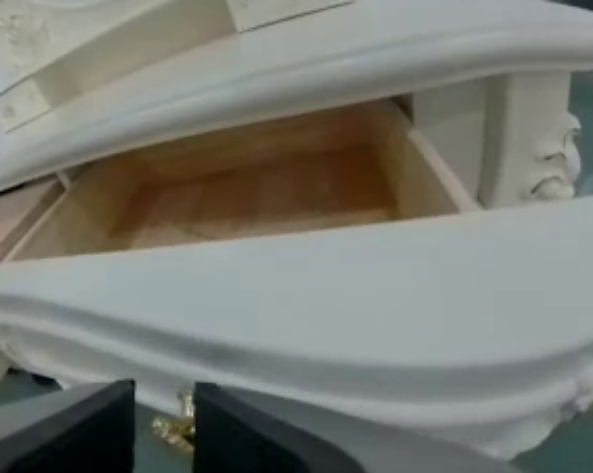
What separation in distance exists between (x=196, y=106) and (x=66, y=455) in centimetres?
19.8

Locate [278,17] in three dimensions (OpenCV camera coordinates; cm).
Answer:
(-0.5, -30.1, 40.1)

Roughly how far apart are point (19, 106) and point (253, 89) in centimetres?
58.0

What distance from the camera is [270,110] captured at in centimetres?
19.3

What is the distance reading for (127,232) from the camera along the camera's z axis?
1.038 ft

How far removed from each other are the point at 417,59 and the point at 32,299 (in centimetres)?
23.9

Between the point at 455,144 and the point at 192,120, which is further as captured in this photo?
the point at 455,144

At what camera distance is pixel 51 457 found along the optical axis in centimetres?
4.7

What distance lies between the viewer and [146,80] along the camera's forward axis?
348 mm

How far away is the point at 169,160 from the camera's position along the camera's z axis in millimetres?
365

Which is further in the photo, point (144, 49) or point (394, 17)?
point (144, 49)

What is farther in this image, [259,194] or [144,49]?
[144,49]

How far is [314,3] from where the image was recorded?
39.2 cm

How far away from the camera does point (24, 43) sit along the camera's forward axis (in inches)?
17.16

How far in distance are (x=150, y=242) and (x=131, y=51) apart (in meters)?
0.395

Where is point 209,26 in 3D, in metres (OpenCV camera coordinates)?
(-0.112, -0.329, 0.430)

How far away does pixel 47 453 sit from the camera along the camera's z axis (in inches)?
1.82

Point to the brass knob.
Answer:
(177, 429)
